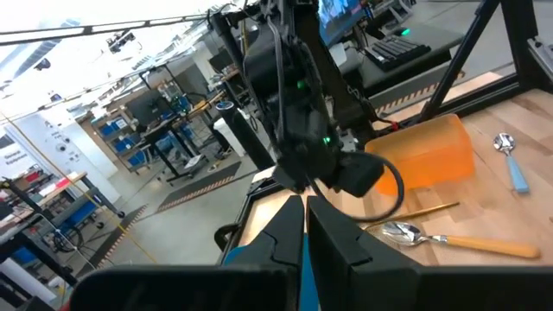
### Forward gap along the gripper's axis between gripper tips and the spoon at (402, 232)?
Around 27.5 cm forward.

### What's the horizontal offset of the spoon at (402, 232) from the tool tip in this view?
About 18.2 cm right, I think.

### What vertical jog, in the gripper's frame, puts the fingertips in line with the spoon at (402, 232)?
Nudge it 20.4 cm down.

